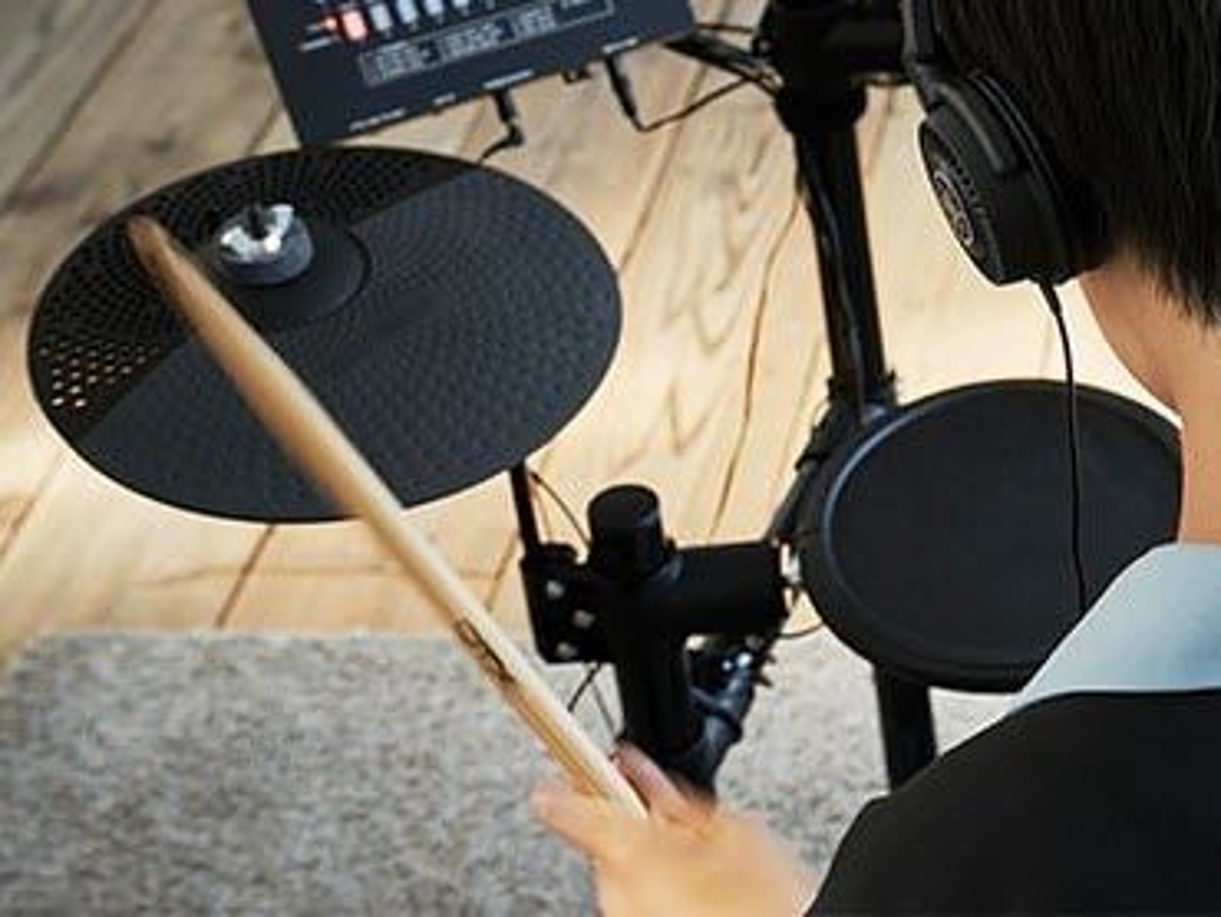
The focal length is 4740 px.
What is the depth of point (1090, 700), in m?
1.489
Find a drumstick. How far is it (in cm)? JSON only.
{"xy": [371, 503], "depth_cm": 157.4}
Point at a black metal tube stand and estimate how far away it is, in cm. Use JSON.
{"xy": [846, 268], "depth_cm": 252.3}
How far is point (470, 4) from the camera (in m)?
2.170
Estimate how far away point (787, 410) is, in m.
2.858
